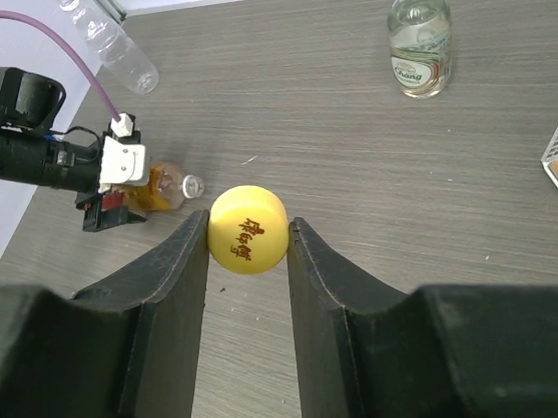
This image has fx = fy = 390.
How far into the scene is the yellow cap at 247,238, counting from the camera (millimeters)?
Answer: It's about 133 millimeters away.
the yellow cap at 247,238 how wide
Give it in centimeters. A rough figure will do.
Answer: It measures about 3 centimeters.
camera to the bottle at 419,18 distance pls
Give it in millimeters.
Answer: About 392 millimeters from the camera.
